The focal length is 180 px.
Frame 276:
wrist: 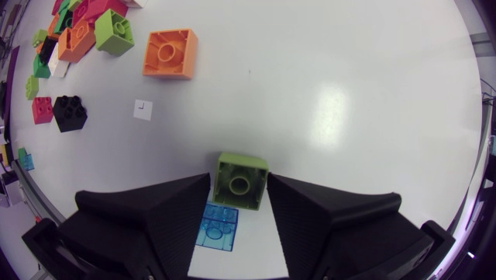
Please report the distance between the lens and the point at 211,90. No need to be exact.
123 millimetres.
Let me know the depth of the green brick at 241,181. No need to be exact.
125 millimetres.
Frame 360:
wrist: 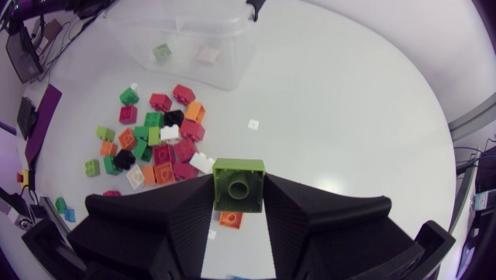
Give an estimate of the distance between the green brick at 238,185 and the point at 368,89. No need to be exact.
382 millimetres.
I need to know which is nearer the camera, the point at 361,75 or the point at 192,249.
The point at 192,249.
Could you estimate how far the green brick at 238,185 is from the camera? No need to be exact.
102 millimetres.
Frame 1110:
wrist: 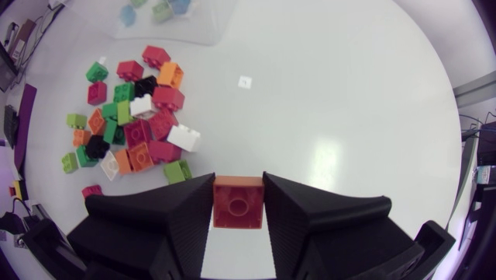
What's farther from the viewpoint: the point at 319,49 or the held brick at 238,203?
The point at 319,49.
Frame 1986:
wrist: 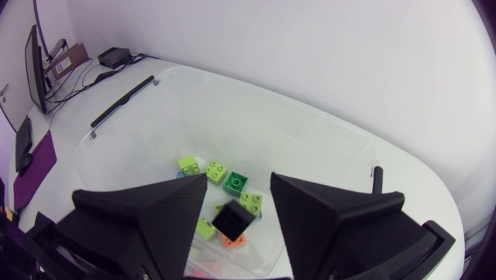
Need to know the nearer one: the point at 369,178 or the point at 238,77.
The point at 369,178.
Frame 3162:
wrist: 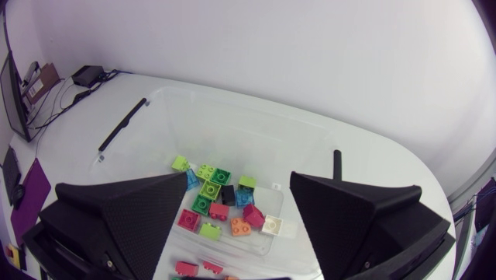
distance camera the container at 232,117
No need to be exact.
252 millimetres.
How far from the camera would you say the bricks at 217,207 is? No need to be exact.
280 millimetres.
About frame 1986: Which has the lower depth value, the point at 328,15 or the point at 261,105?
The point at 261,105.
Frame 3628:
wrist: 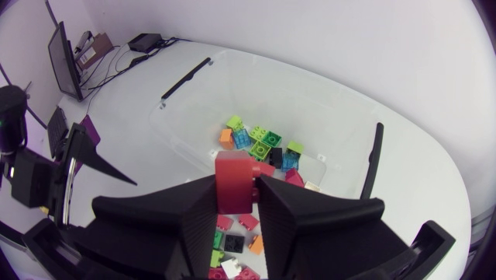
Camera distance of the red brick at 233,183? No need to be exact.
90 millimetres.
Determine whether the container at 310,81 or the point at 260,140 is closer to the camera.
The container at 310,81.
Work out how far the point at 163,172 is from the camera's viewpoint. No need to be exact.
369 millimetres.
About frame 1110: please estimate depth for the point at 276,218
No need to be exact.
72 millimetres.
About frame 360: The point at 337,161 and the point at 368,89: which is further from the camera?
The point at 368,89.
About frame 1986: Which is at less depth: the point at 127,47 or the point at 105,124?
The point at 105,124.
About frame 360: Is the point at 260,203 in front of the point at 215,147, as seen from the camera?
Yes.
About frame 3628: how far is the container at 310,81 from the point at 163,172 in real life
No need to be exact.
351 millimetres.
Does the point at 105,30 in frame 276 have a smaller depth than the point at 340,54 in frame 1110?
Yes.
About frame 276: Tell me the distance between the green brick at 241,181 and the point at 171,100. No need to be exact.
80 millimetres.
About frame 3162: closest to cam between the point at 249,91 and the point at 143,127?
The point at 143,127.
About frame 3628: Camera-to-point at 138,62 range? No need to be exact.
701 millimetres.
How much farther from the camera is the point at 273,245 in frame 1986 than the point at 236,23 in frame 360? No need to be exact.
83 millimetres.
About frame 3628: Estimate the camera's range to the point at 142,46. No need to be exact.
719 millimetres.
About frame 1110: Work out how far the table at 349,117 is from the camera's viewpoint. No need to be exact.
220 millimetres.
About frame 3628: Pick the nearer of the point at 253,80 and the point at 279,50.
The point at 253,80.
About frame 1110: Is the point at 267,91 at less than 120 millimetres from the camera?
No.
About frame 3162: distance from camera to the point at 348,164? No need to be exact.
381 millimetres.
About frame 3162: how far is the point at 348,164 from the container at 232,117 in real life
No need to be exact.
327 millimetres.
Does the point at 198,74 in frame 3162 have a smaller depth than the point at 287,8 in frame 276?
No.
